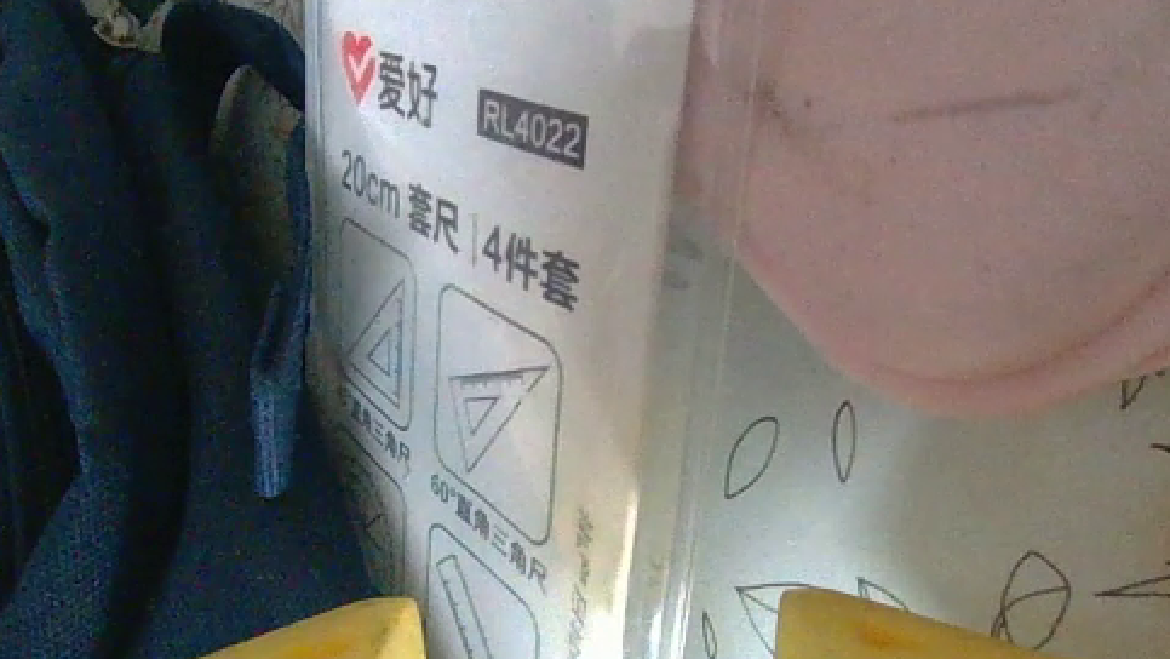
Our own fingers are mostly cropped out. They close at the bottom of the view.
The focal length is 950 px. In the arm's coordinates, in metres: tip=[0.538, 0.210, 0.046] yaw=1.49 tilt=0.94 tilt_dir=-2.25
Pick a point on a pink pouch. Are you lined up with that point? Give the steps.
Pink pouch: pixel (1021, 64)
Spot straight below the gripper: (604, 637)
Gap right in the image ≈ 0.032 m
Gap up in the image ≈ 0.056 m
Image right, in the arm's axes = (cos(yaw), sin(yaw)) = (cos(1.49), sin(1.49)) = (0.081, 0.997)
Image up, in the arm's axes = (-sin(yaw), cos(yaw)) = (-0.997, 0.081)
Move = gap right × image right + gap up × image up = 0.032 × (0.081, 0.997) + 0.056 × (-0.997, 0.081) = (-0.053, 0.036) m
New position = tip + move = (0.538, 0.210) + (-0.053, 0.036) = (0.485, 0.246) m
Length of the move = √((-0.053)² + 0.036²) = 0.064 m
Lined up (within 0.02 m)? 0.064 ≥ 0.02, so no
